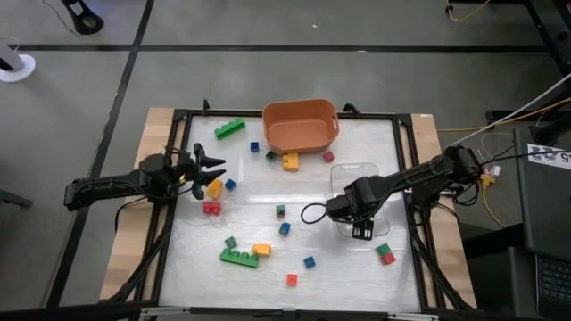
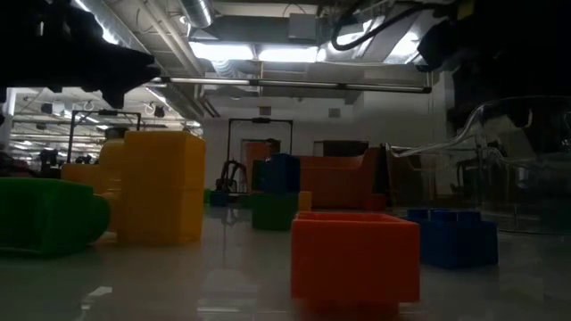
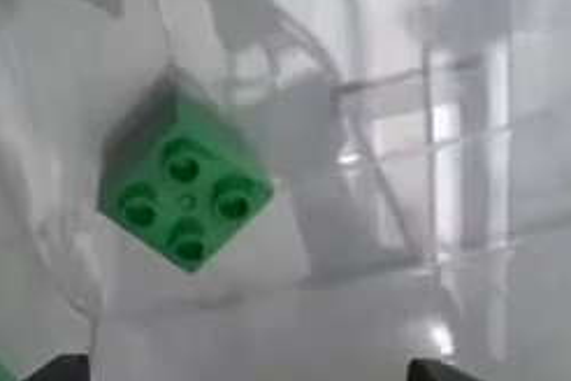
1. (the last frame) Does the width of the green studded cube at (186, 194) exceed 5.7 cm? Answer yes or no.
No.
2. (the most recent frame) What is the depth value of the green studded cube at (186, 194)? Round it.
Estimated at 19 cm.
